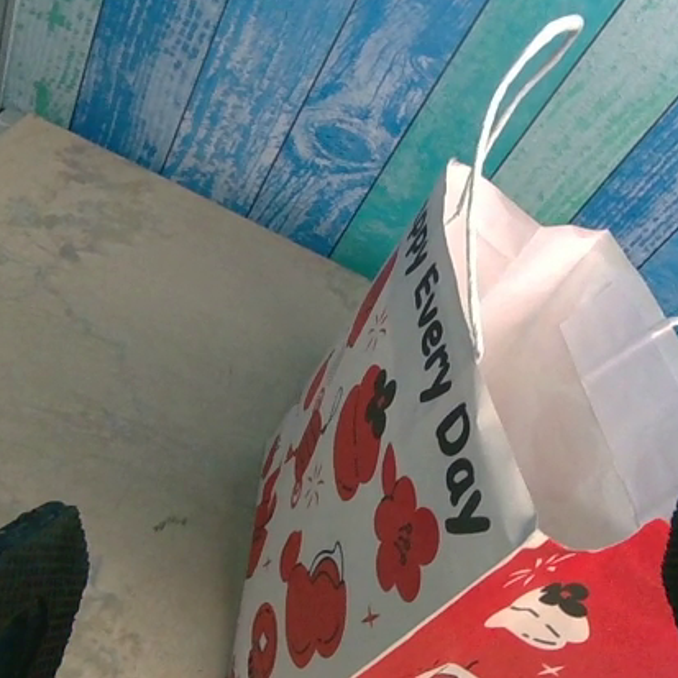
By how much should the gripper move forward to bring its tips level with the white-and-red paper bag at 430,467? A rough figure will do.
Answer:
10 cm
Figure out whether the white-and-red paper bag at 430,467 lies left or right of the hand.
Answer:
right
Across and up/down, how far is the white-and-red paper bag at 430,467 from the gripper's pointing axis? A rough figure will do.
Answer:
right by 2 cm and down by 7 cm
